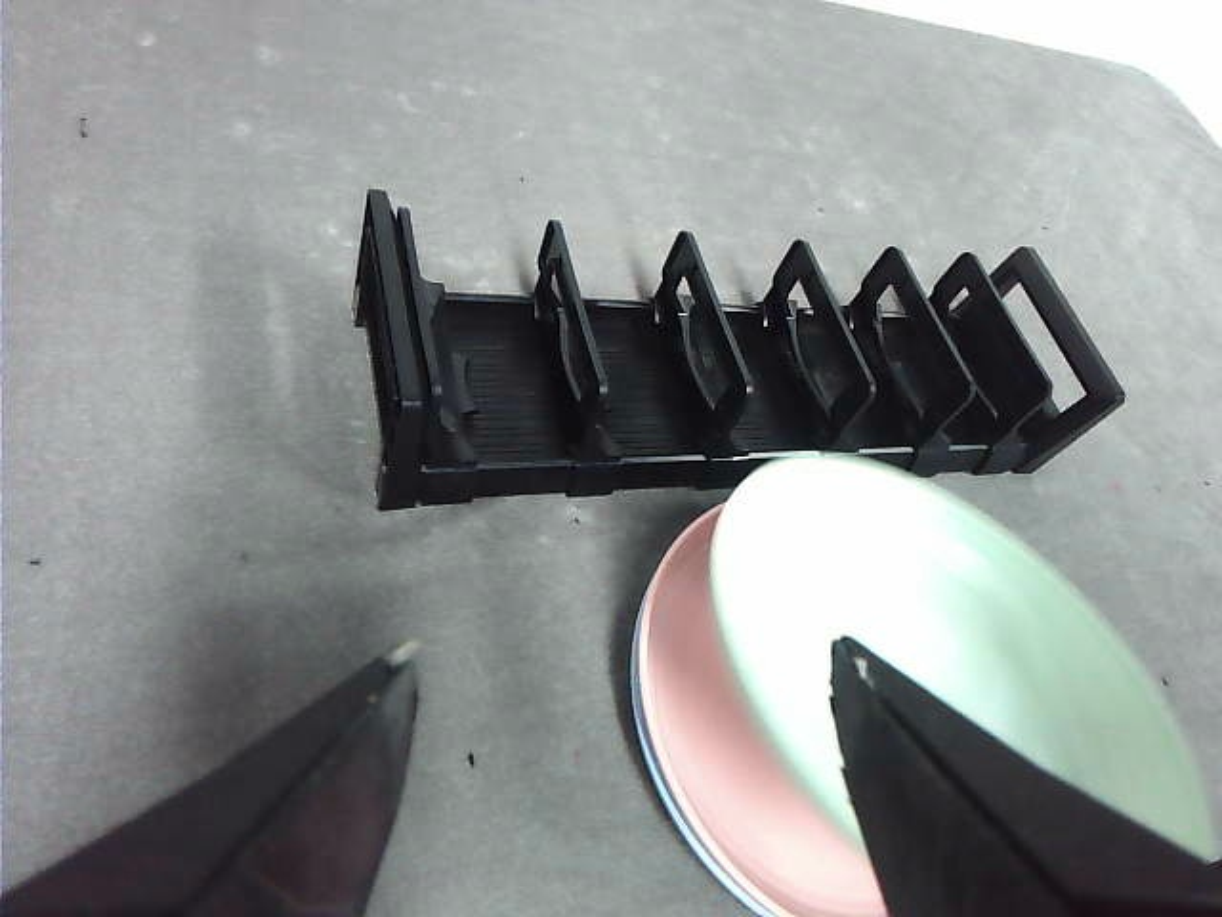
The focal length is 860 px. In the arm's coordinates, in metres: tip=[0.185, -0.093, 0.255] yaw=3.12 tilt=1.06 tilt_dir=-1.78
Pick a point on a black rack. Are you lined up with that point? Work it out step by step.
Black rack: pixel (728, 375)
Going straight down, the gripper lands: below the image
Error right in the image ≈ 0.100 m
Error up in the image ≈ 0.230 m
Image right, in the arm's axes = (cos(yaw), sin(yaw)) = (cos(3.12), sin(3.12)) = (-1.000, 0.022)
Image up, in the arm's axes = (-sin(yaw), cos(yaw)) = (-0.022, -1.000)
Move = error right * image right + error up * image up = 0.100 * (-1.000, 0.022) + 0.230 * (-0.022, -1.000) = (-0.105, -0.228) m
New position = tip + move = (0.185, -0.093) + (-0.105, -0.228) = (0.080, -0.321) m
Length of the move = sqrt((-0.105)^2 + (-0.228)^2) = 0.251 m
Lined up (within 0.02 m)? 0.251 >= 0.02, so no
